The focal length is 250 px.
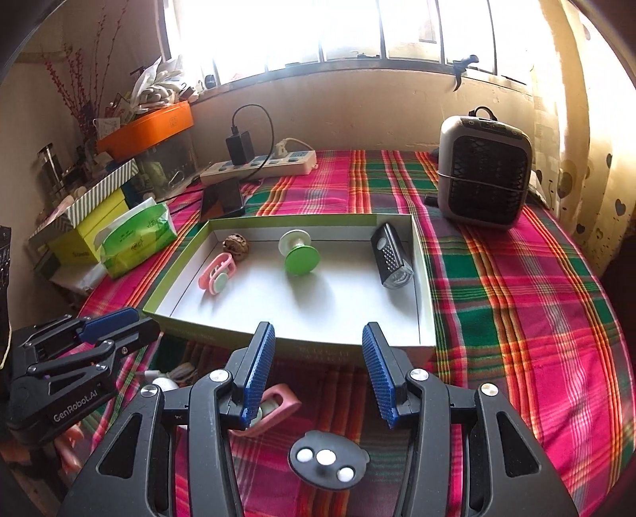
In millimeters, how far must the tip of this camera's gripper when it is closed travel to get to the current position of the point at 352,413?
67

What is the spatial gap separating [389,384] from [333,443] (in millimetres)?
80

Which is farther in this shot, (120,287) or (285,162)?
(285,162)

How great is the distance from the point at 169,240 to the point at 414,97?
22.19 inches

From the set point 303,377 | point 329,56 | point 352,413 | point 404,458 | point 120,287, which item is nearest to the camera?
point 404,458

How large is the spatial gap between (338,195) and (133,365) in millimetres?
343

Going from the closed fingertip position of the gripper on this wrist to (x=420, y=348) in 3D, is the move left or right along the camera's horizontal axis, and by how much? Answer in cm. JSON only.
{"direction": "right", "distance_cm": 6.2}

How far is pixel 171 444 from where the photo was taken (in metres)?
0.056

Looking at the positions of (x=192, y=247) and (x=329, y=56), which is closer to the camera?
(x=192, y=247)

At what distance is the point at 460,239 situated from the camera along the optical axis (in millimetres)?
247

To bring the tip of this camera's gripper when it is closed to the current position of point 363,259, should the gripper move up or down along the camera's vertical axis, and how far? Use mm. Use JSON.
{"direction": "up", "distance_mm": 44}

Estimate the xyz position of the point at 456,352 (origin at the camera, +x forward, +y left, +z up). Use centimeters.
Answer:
(15.6, -10.6, -6.5)

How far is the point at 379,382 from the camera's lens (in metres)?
0.083

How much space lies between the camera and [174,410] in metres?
0.062

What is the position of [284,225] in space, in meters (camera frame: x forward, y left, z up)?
(0.269, 0.036, 0.046)

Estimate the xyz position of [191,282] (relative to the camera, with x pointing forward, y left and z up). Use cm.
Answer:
(25.3, 14.3, -1.8)

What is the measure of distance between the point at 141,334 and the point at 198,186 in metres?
0.455

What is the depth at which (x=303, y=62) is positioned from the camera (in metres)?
0.425

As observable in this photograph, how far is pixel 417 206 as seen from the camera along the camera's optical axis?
0.303 metres

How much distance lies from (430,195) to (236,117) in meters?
0.511

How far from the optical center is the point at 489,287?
7.57 inches

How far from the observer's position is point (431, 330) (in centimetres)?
14.1

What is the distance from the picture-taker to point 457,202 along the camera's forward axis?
24.6 centimetres

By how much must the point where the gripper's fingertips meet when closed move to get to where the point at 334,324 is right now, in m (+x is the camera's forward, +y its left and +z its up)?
(0.065, -0.013, -0.010)

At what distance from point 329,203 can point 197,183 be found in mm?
376

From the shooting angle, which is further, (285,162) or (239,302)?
(285,162)

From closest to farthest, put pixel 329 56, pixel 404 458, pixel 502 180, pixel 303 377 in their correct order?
pixel 404 458, pixel 303 377, pixel 502 180, pixel 329 56
